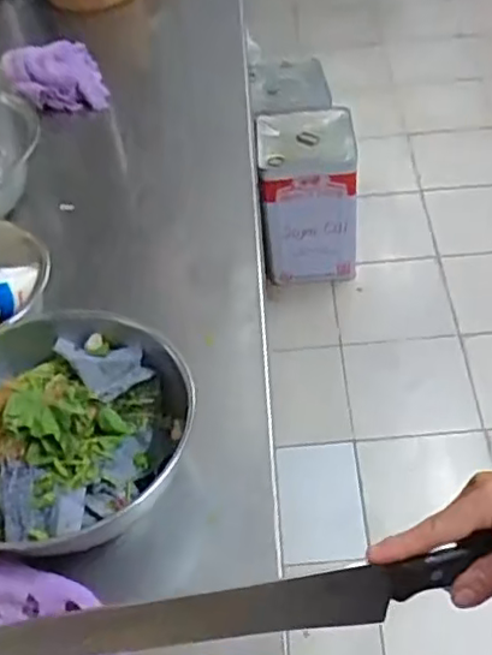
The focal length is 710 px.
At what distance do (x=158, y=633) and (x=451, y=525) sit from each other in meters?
0.18

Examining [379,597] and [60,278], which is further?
[60,278]

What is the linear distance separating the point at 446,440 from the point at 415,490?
14.2 centimetres

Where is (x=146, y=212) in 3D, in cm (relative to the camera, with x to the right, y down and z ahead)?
(-20.0, -22.4, 154.0)

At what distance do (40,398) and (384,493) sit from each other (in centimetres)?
120.8

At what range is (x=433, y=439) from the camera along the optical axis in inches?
64.33

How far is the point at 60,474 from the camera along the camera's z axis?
54.2 cm

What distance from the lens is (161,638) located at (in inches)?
14.74

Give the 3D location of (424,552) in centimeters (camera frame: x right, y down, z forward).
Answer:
(10.2, 12.9, 38.4)

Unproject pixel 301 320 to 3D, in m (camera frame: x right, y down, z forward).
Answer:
(0.151, -0.010, 1.916)

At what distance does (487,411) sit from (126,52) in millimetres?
1227

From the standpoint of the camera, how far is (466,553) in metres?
0.39

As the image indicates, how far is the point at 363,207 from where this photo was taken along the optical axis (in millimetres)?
2204

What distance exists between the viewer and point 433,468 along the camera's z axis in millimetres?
1635

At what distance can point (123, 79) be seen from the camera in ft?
4.62

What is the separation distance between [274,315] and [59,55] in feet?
3.14

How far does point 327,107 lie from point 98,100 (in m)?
1.08

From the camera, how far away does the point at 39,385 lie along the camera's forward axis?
599 millimetres

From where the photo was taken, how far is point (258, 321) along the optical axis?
0.71m
